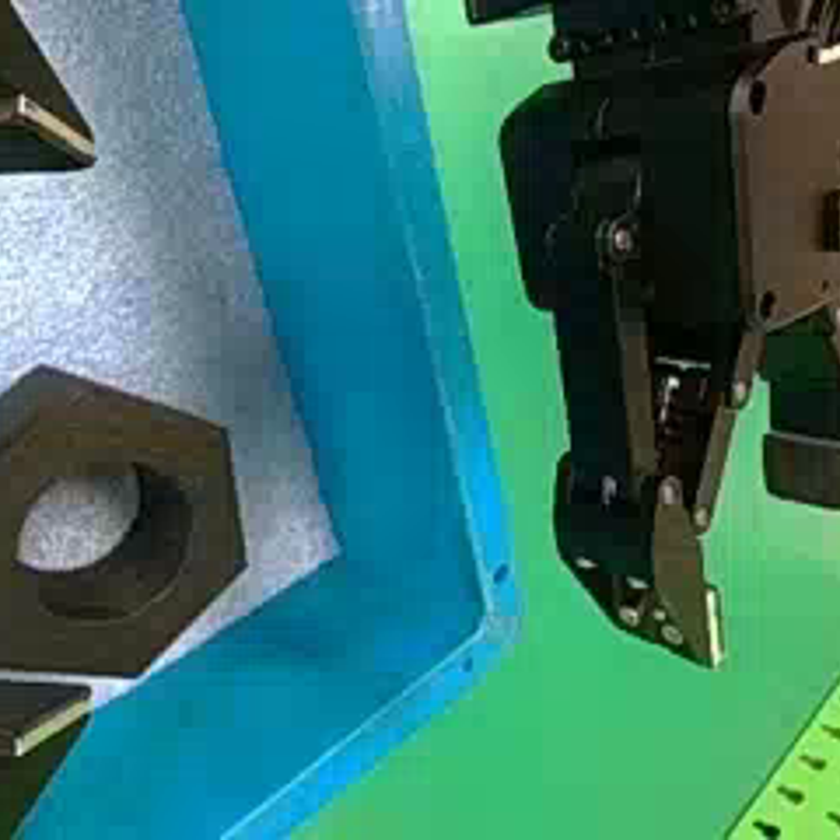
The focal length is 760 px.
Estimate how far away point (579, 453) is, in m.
0.161
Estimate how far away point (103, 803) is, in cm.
24.5
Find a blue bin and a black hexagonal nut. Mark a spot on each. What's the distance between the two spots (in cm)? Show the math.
Blue bin: at (225, 750), depth ≈ 25.7 cm
Black hexagonal nut: at (92, 621), depth ≈ 23.3 cm
Offset across the image ≈ 6.1 cm
Depth offset = 25.7 − 23.3 = 2.4 cm
Distance = √(offset across the image² + depth offset²) = √(6.1² + 2.4²) = 6.6 cm
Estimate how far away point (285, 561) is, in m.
0.333
